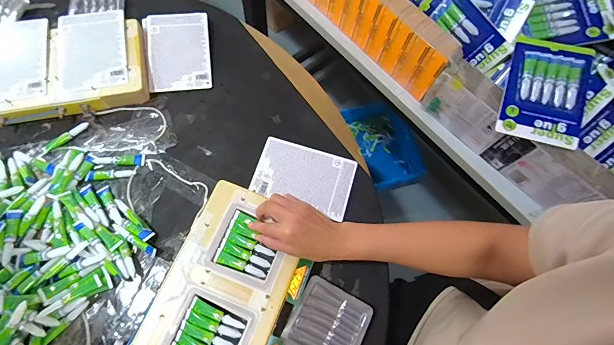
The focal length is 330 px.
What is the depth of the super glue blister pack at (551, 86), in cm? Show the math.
Endpoints: (555, 42), (535, 141)
True size ~ 15.7 cm
Size in the image = sqrt((555 - 535)**2 + (141 - 42)**2) = 101 px
Distance = focal length * true size / size in the image = 330 * 15.7 / 101 = 51.3 cm
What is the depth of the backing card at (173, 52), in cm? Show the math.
Endpoints: (177, 13), (177, 91)
True size ~ 15.2 cm
Size in the image = 91 - 13 = 78 px
Distance = focal length * true size / size in the image = 330 * 15.2 / 78 = 64.3 cm
